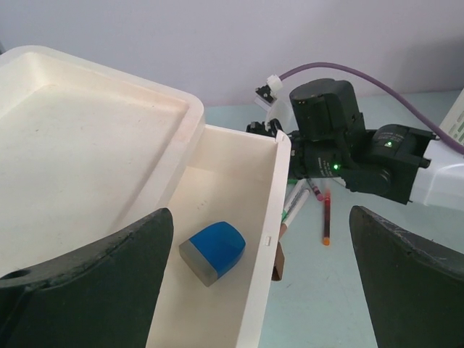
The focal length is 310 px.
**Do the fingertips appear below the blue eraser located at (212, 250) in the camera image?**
no

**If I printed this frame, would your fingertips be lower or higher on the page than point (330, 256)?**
higher

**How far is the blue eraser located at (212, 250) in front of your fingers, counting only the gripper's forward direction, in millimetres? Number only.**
45

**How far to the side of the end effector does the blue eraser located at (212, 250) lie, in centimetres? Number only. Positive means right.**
-4.3

